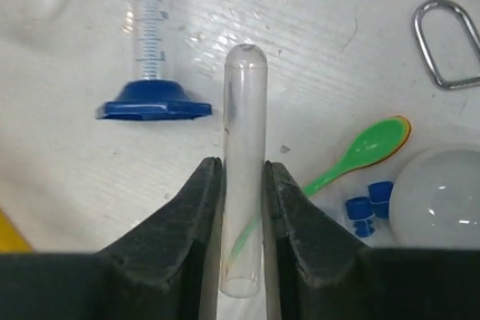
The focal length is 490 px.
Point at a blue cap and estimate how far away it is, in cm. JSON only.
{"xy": [152, 99], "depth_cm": 22.8}
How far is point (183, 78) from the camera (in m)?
0.264
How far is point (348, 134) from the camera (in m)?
0.256
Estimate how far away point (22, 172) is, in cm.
27.3
